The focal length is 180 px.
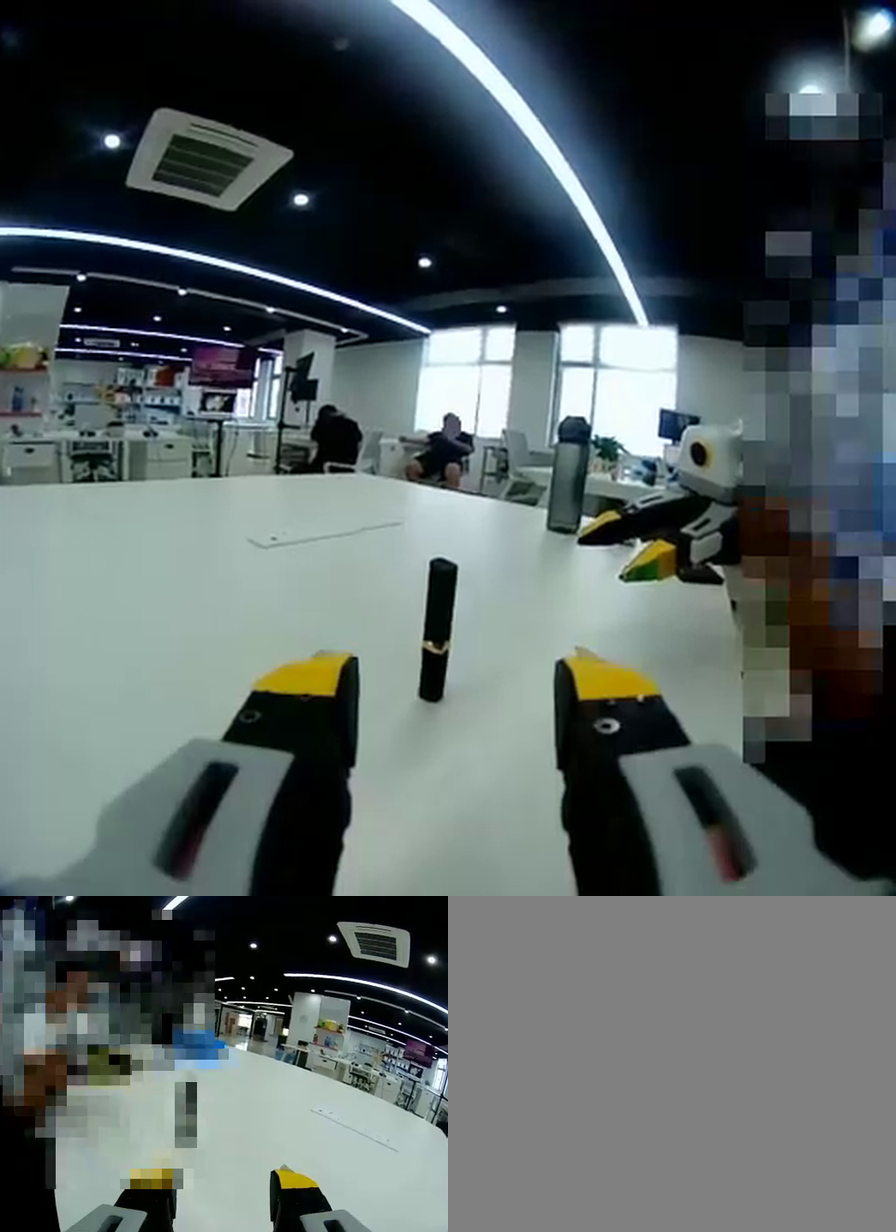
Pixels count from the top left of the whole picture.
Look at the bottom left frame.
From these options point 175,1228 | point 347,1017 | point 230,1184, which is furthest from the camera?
point 347,1017

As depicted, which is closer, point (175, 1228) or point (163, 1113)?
point (175, 1228)

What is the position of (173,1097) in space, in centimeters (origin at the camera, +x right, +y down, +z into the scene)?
(-12.6, 8.2, 43.3)

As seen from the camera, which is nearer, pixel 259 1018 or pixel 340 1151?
pixel 340 1151

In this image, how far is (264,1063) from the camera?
1061 millimetres

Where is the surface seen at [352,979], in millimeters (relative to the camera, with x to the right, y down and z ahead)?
(2772, -1956, 2930)

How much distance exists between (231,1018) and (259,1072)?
4509 millimetres

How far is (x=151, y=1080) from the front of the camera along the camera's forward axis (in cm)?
52.3

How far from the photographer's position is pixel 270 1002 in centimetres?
524.5

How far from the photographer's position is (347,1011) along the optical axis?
10.665 ft

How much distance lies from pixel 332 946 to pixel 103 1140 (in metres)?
3.65

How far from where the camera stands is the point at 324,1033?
3.69m

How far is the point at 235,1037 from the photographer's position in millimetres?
5185

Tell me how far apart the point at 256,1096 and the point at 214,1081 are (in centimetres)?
15.1

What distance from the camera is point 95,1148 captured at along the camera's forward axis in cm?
20.2

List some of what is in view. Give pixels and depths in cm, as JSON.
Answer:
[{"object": "lipstick", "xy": [185, 1113], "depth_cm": 36.0}]

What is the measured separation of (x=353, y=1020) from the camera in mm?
5029

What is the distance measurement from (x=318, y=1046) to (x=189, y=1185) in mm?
4298
